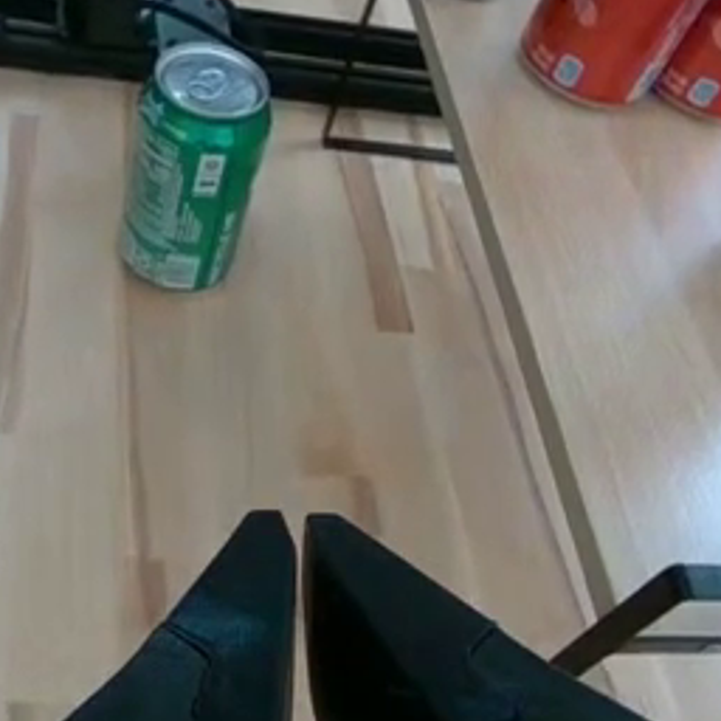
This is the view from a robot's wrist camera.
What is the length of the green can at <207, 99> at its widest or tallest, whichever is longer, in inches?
5.0 in
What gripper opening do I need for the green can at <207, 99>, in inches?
2.3 in
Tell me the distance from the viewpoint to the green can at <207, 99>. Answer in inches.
16.5 in
